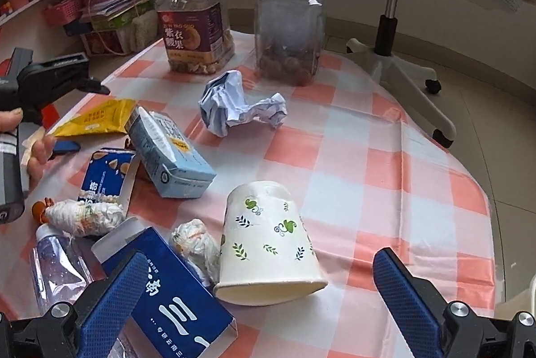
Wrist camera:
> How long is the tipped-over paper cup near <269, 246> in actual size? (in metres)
Around 0.097 m long.
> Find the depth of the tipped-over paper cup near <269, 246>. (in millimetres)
Its depth is about 177 mm.
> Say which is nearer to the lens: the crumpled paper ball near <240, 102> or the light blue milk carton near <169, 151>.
The light blue milk carton, by the look of it.
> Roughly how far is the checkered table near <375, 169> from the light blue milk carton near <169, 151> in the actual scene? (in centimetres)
Roughly 21.5 cm in a straight line.
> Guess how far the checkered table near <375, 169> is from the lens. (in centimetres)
About 28.8 cm.
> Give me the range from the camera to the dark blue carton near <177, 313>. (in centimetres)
It's 16.3 cm away.
